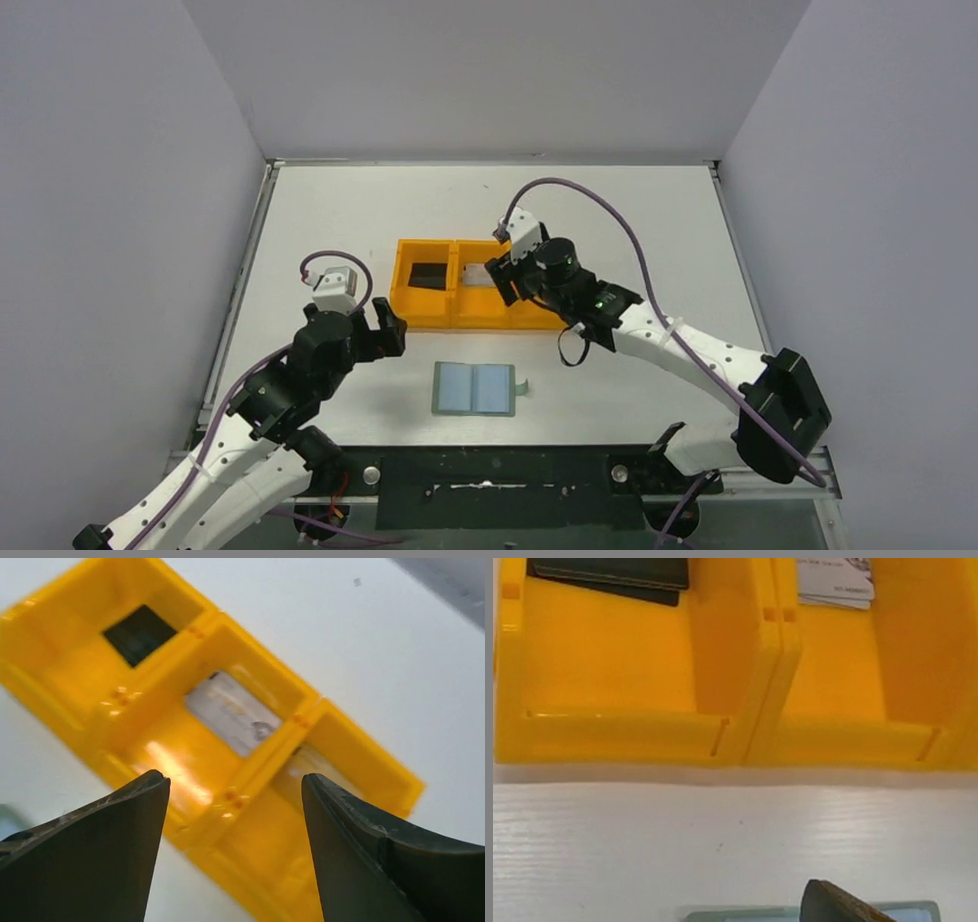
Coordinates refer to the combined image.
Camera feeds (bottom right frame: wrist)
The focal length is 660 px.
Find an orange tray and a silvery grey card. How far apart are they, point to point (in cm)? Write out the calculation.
Orange tray: at (642, 736), depth ≈ 30.6 cm
Silvery grey card: at (833, 560), depth ≈ 39.0 cm
Difference across the image ≈ 16.2 cm
Depth difference = 39.0 − 30.6 = 8.4 cm
Total distance = √(difference across the image² + depth difference²) = √(16.2² + 8.4²) = 18.2 cm
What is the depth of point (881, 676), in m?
0.390
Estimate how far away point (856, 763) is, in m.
0.346
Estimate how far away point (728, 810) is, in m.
0.350
